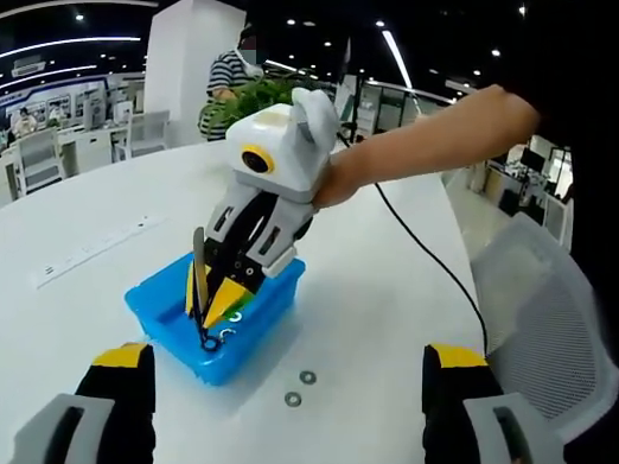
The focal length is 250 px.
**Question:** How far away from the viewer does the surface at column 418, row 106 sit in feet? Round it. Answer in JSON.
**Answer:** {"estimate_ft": 17}

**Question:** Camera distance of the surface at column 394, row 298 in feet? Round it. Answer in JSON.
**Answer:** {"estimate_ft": 1}

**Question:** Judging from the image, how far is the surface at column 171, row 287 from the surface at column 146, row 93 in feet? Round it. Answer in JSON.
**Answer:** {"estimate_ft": 12}

